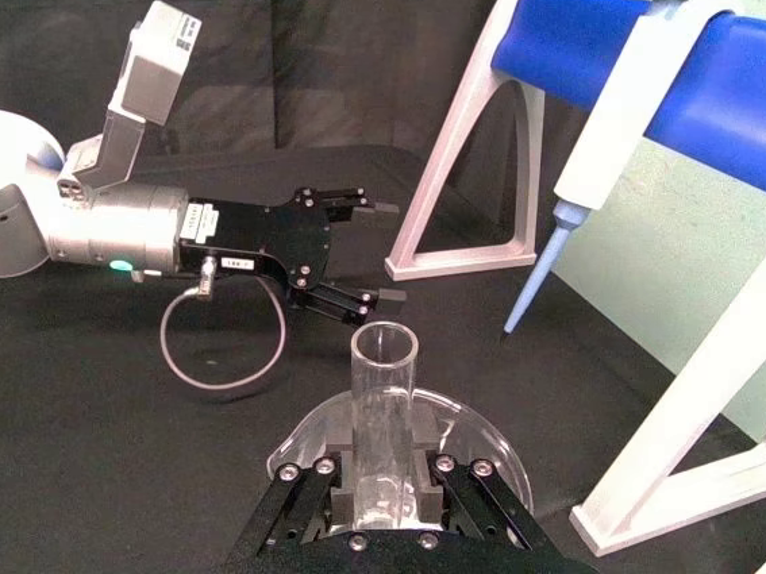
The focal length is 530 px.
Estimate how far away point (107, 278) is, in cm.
48.4
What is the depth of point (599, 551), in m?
0.298
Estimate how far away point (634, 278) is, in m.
0.810
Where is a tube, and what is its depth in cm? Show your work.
Position in the image: (384, 345)
Edges: (353, 425), (411, 425)
Apparent size = 411 - 353 = 58 px
Actual size ≈ 1.6 cm
Depth = focal length × actual size / apparent size = 530 × 1.6 / 58 = 14.6 cm
